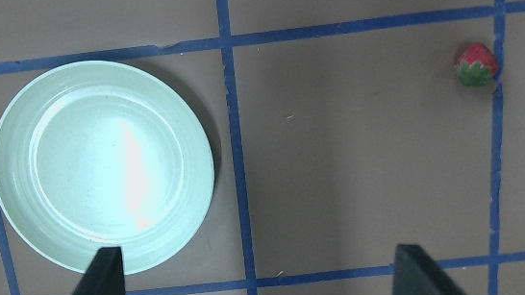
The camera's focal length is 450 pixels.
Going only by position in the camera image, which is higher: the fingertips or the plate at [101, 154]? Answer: the plate at [101, 154]
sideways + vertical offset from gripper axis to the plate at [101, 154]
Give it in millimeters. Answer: 133 millimeters left, then 23 millimeters down
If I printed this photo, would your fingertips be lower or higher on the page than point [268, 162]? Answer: lower
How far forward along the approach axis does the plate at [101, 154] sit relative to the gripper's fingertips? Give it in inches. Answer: 10.1 inches
